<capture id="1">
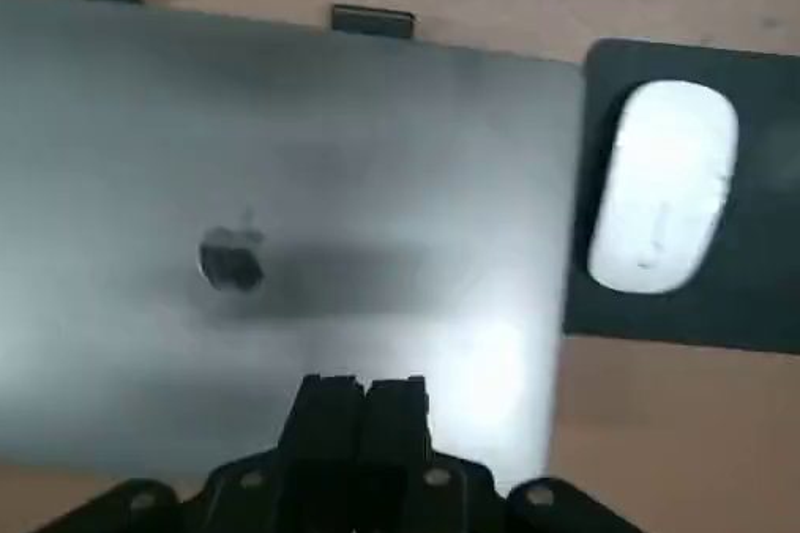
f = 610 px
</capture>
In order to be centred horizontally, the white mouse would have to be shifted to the left.
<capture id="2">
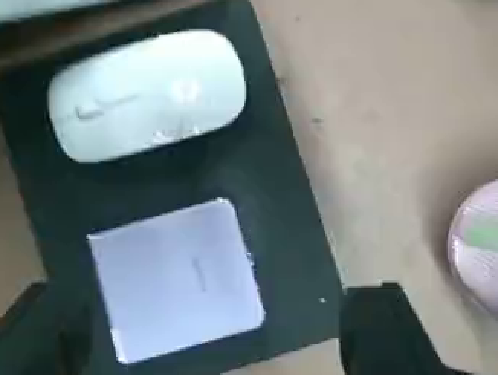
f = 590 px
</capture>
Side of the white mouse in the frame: left.
